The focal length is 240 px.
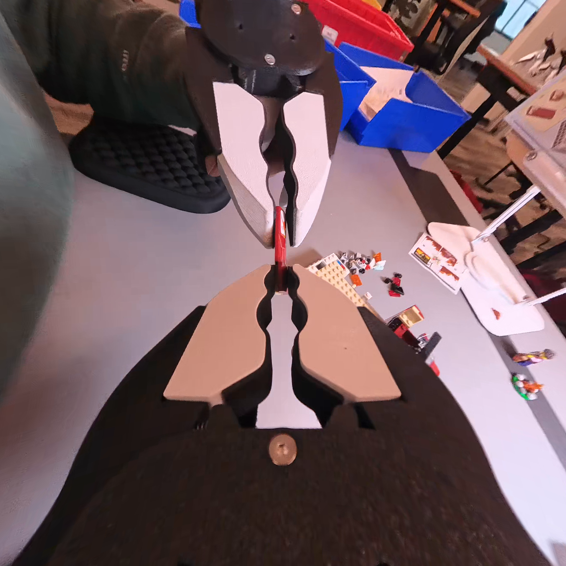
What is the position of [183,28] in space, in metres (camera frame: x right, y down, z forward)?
(-0.090, -0.229, 0.214)

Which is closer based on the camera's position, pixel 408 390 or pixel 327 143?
pixel 408 390

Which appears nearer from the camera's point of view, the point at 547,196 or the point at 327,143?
the point at 327,143

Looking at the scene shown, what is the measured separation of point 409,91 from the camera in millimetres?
669

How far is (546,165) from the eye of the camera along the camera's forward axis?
31.3cm

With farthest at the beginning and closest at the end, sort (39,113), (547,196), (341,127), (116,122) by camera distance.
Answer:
(341,127) → (547,196) → (116,122) → (39,113)

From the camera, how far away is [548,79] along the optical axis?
162.3cm

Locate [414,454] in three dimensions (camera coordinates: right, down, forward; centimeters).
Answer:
(2.7, 3.6, 4.9)

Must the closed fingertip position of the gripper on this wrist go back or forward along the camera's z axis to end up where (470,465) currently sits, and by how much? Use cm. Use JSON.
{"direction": "back", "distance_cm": 9.4}

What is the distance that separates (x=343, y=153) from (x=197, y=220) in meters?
0.36

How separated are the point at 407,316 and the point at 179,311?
9.45 inches

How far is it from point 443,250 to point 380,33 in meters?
0.60

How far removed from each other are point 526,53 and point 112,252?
547.6 cm

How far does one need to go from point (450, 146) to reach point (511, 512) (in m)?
2.79

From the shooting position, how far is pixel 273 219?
13.2 cm

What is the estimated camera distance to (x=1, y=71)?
0.17 m

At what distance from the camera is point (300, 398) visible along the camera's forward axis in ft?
0.25

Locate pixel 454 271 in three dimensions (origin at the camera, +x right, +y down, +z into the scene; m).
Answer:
(0.291, -0.019, 0.404)

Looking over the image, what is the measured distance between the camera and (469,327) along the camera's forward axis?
356 mm

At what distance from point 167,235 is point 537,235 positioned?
3429 millimetres

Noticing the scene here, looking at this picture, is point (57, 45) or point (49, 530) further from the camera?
point (57, 45)

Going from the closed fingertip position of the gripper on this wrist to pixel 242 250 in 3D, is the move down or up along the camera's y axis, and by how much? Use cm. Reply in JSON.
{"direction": "up", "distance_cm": 3.1}

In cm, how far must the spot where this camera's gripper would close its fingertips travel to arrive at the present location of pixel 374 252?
27.1

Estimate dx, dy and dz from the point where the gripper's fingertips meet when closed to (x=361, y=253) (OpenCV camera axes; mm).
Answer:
(119, -36, 215)

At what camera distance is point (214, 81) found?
13.0 cm

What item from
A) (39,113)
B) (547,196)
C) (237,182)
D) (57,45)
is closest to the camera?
(237,182)

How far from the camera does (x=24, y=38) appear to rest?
0.22 meters
